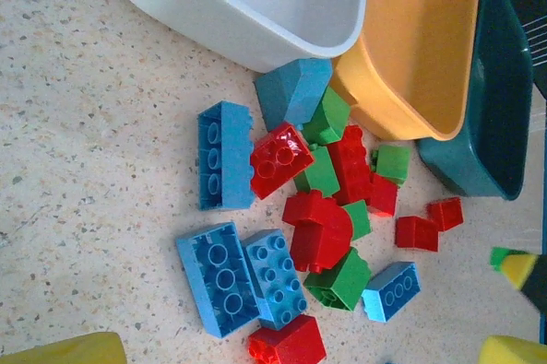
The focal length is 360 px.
Q1. Rejecting the object shown lower in the frame, which of the blue lego at (226, 146) or the blue brick at (212, 257) would be chosen?
A1. the blue lego

Q2. Would a block dropped immediately to the image-right of the blue brick at (212, 257) crowd the space between the blue brick at (212, 257) and the green lego at (337, 287)?
A2. yes

Q3. If the orange-yellow container at (402, 78) were pushed sideways toward the image's middle, would it go left or right?
A3. left

Q4. If you sort the blue lego at (226, 146) and the green lego at (337, 287) by x ascending, which is at index 0, the green lego at (337, 287) or the blue lego at (226, 146)?
A4. the blue lego

Q5. To centre the orange-yellow container at (402, 78), which direction would be productive to pan, right or left?
A5. right

